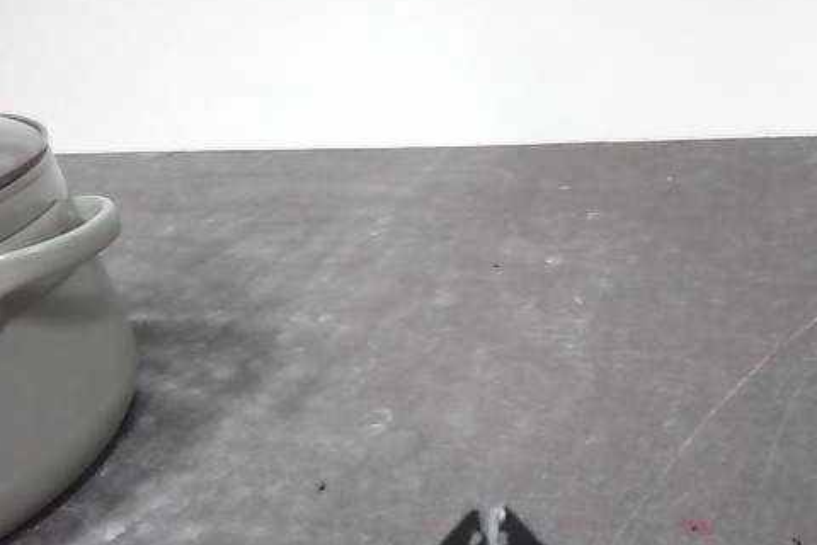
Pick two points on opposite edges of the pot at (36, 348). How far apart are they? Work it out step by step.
Real size ≈ 17.0 cm
Edges: (34, 123), (34, 513)
Apparent size = 513 - 123 = 390 px
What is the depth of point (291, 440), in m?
0.373
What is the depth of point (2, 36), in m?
0.818
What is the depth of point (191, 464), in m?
0.363
